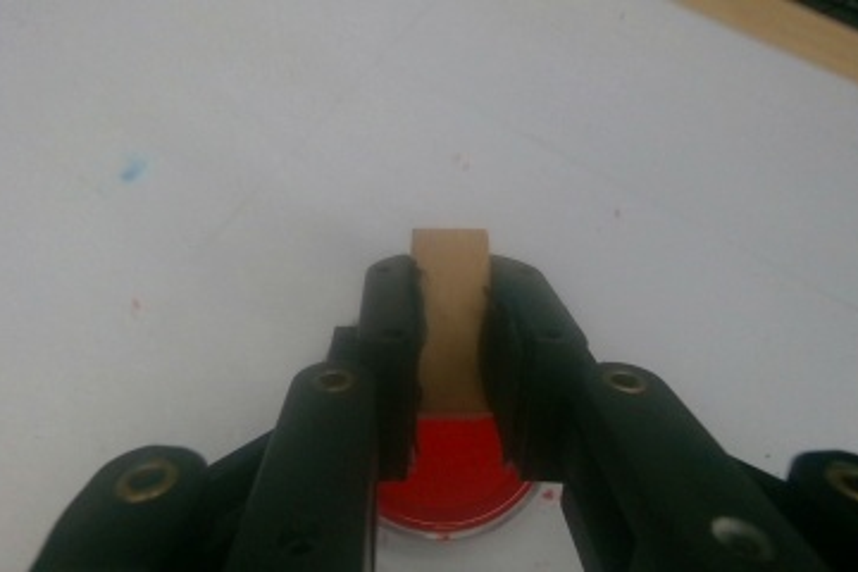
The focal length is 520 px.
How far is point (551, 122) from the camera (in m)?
0.255
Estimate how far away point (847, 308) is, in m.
0.229
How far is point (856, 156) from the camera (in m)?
0.273
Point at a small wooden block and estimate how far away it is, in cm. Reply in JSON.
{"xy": [446, 251], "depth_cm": 10.2}
